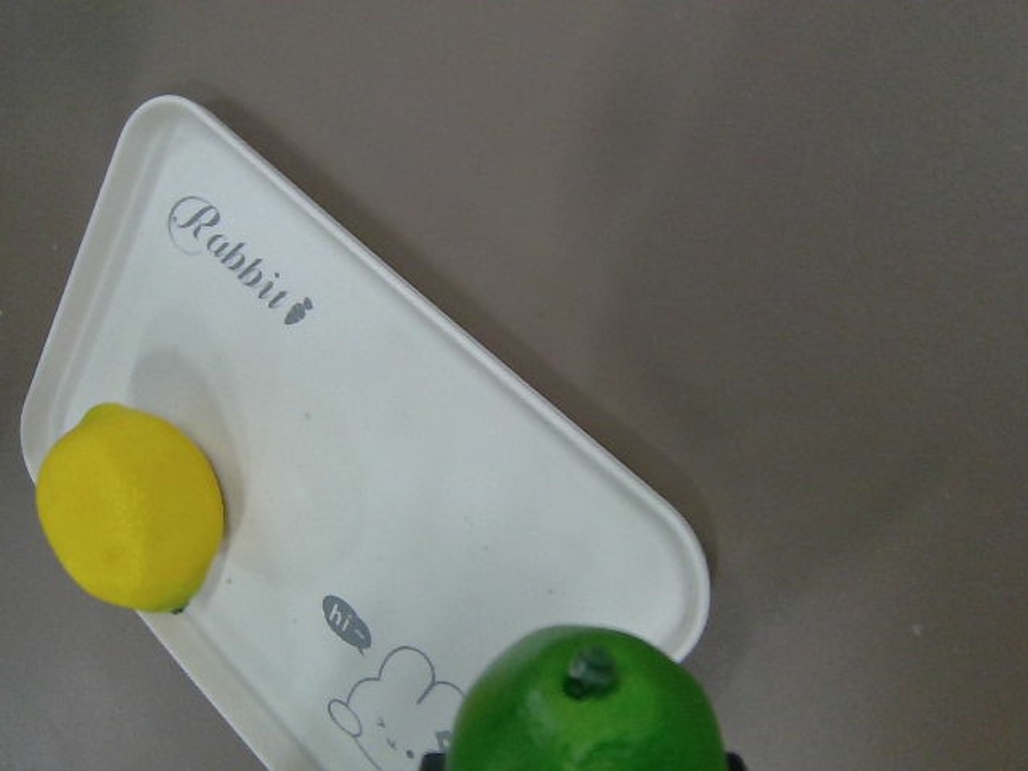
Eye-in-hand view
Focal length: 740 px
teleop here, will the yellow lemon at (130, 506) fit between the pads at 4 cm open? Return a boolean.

False

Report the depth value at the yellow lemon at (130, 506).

29.0 cm.

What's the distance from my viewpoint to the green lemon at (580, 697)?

12.3 cm.

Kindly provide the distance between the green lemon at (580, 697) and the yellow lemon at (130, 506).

23.1 cm.

